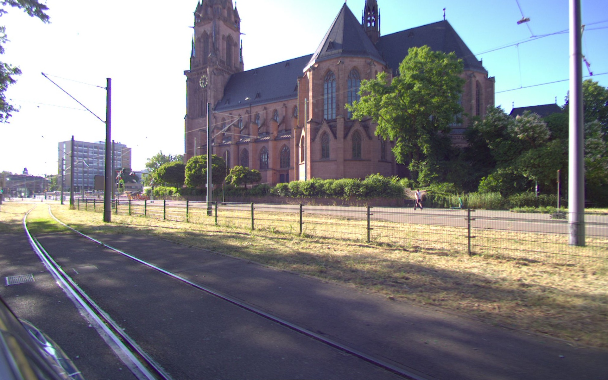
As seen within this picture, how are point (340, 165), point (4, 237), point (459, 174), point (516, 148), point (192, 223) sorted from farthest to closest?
point (340, 165) → point (459, 174) → point (516, 148) → point (192, 223) → point (4, 237)

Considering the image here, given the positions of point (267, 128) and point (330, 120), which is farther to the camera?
point (267, 128)

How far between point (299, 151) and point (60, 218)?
39.0m

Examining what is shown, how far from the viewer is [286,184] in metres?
41.8

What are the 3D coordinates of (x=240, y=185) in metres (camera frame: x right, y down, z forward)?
(-9.10, -0.55, 48.52)

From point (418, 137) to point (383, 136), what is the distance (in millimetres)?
13376

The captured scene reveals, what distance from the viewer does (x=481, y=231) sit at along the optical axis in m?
8.81

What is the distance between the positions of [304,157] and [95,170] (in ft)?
173

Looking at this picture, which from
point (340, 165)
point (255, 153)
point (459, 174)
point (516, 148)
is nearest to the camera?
point (516, 148)

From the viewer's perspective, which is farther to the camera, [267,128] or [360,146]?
[267,128]

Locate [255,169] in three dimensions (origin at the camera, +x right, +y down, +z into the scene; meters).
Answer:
(-6.61, -2.82, 47.31)

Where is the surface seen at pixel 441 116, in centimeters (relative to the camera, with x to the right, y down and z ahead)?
(1425, -709, 3170)

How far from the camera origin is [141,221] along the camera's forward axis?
423 inches

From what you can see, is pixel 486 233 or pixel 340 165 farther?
pixel 340 165

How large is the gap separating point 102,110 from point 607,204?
32112mm

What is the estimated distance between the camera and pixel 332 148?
145 ft

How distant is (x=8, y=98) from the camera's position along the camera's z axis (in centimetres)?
2343

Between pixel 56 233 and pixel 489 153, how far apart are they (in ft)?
126

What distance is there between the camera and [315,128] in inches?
1820

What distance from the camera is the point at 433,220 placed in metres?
12.6

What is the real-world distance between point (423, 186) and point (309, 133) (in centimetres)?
1840

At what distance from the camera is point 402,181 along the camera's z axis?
32388 mm

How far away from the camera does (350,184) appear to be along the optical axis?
3457 centimetres
